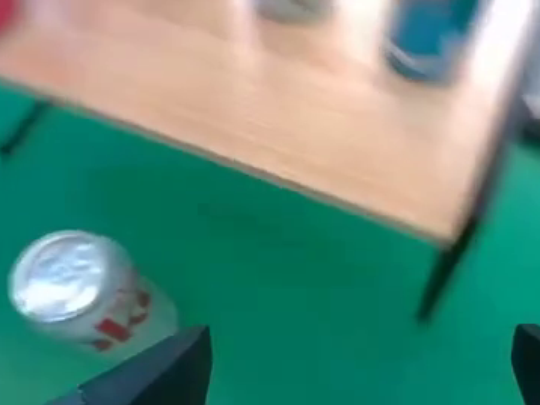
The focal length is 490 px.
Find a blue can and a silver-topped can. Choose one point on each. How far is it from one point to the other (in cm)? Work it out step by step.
Blue can: pixel (418, 42), depth ≈ 26.6 cm
Silver-topped can: pixel (83, 297), depth ≈ 26.6 cm
Gap in the image plane ≈ 23.0 cm
Depth gap = 26.6 − 26.6 = 0.0 cm
Straight-line distance = √(gap in the image plane² + depth gap²) = √(23.0² + 0.0²) = 23.0 cm
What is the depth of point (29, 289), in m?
0.266
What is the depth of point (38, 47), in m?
0.294
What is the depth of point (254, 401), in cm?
36.5
